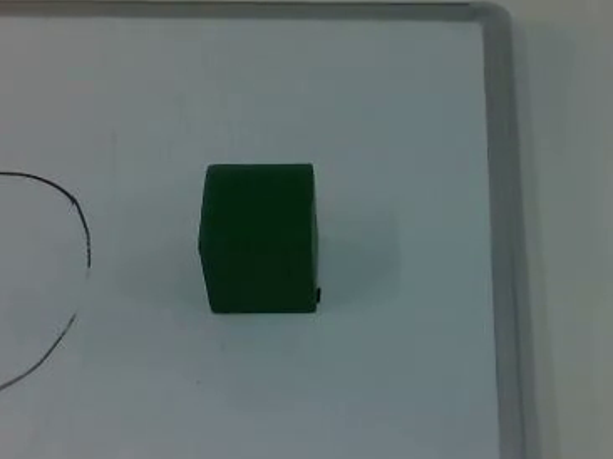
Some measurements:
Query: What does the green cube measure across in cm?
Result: 5.0
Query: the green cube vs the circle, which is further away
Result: circle
